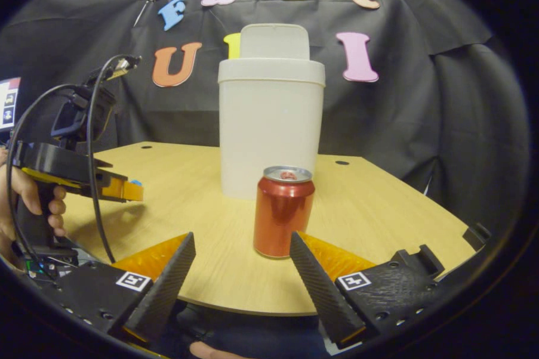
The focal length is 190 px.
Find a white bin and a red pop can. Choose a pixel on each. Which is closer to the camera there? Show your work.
White bin: pixel (270, 80), depth ≈ 30.2 cm
Red pop can: pixel (286, 185), depth ≈ 18.5 cm
Compare the depths: 18.5 < 30.2
Closer: red pop can
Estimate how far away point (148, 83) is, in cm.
92.5
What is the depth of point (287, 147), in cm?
32.9
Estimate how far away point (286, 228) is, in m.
0.183
